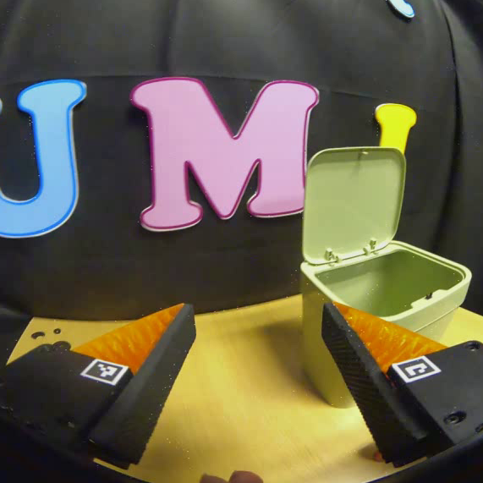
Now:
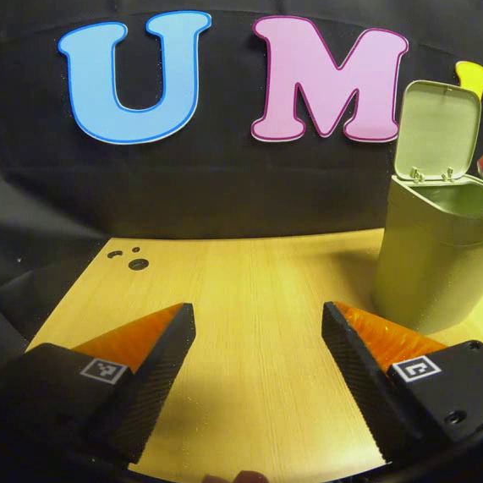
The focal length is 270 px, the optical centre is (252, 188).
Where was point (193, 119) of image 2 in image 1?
[76, 211]
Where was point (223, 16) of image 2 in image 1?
[101, 83]
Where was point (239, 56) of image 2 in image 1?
[123, 130]
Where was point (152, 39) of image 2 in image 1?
[24, 117]
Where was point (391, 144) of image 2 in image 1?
[302, 216]
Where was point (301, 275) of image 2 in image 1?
[227, 353]
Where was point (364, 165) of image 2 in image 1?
[278, 238]
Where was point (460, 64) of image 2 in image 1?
[381, 108]
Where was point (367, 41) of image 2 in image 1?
[268, 99]
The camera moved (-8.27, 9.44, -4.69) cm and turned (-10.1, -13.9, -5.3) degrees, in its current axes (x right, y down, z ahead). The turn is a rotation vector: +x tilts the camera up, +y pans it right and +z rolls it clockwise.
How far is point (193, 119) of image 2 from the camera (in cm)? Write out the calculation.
Same point in image 1: (76, 211)
Lens distortion: too large to triangulate
Estimated depth ≈ 50.8 cm
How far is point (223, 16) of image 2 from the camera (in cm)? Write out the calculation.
Same point in image 1: (101, 83)
Lens distortion: too large to triangulate
Estimated depth ≈ 41.1 cm
